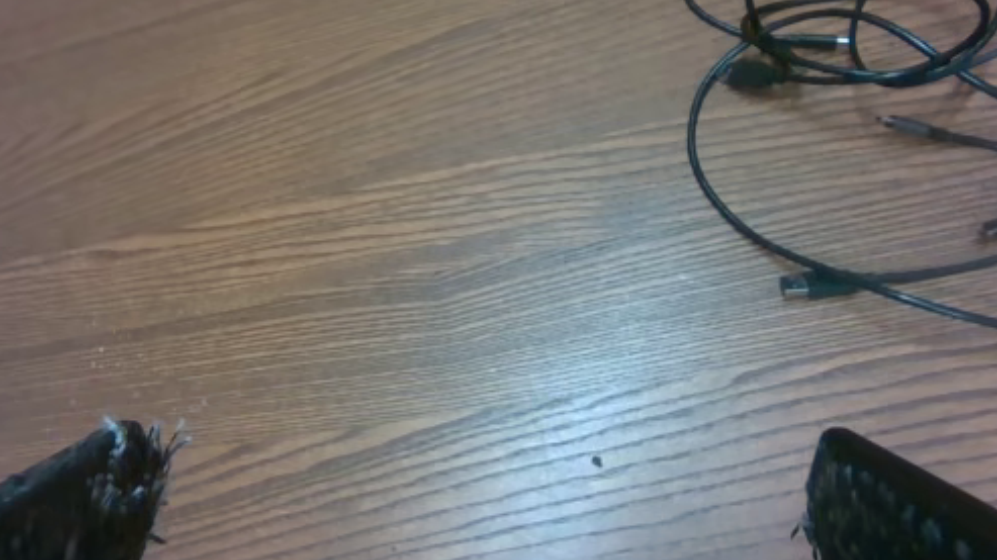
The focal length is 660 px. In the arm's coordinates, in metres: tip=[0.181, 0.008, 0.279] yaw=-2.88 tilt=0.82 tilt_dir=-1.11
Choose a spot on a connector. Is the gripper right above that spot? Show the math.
Connector: pixel (811, 286)
Where the gripper would land: (604, 473)
Error right in the image ≈ 0.122 m
Error up in the image ≈ 0.099 m
Image right, in the arm's axes = (cos(yaw), sin(yaw)) = (cos(-2.88), sin(-2.88)) = (-0.966, -0.259)
Image up, in the arm's axes = (-sin(yaw), cos(yaw)) = (0.259, -0.966)
Move = error right * image right + error up * image up = 0.122 * (-0.966, -0.259) + 0.099 * (0.259, -0.966) = (-0.092, -0.127) m
Goal = tip + move = (0.181, 0.008) + (-0.092, -0.127) = (0.089, -0.119) m
Distance to move = sqrt((-0.092)^2 + (-0.127)^2) = 0.157 m
Lined up (within 0.02 m)? 0.157 >= 0.02, so no
